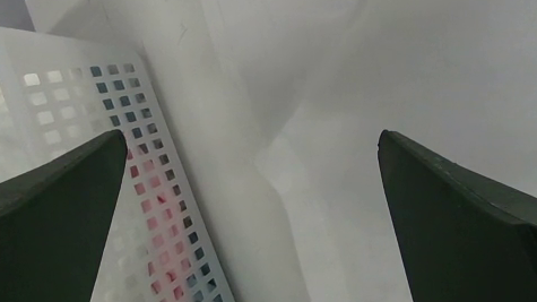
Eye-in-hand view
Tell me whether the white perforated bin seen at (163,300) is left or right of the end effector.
Left
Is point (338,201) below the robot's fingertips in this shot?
Yes
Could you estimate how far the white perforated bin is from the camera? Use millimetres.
240 millimetres
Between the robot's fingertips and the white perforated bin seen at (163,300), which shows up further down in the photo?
The white perforated bin seen at (163,300)
